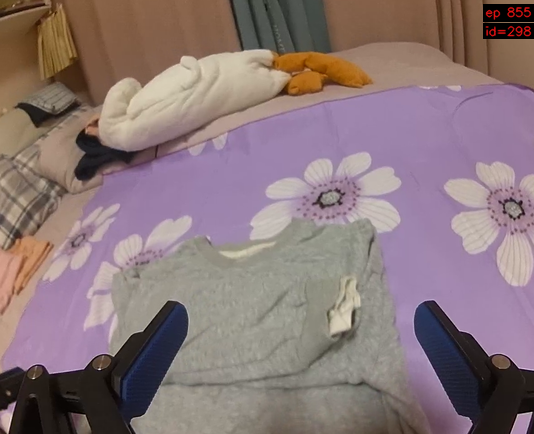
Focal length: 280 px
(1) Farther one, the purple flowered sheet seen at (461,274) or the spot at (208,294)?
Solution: the spot at (208,294)
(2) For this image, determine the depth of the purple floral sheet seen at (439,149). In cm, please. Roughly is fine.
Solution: 44 centimeters
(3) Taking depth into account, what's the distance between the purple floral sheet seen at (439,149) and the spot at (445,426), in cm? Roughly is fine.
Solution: 46 centimeters
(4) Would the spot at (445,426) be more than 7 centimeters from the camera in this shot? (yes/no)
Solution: yes
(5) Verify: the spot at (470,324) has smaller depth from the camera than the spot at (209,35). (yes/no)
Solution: yes
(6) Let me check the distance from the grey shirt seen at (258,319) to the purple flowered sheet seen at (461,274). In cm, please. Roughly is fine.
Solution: 23 centimeters
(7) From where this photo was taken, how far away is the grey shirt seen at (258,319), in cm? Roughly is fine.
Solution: 27 centimeters
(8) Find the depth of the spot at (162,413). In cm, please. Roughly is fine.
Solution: 22 centimeters
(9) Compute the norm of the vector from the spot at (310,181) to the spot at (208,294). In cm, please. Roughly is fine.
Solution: 27 centimeters
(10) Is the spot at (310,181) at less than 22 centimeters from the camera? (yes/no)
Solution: no
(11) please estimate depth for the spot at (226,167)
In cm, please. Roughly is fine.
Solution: 60 centimeters
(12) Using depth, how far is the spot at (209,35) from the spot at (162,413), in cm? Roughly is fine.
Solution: 145 centimeters
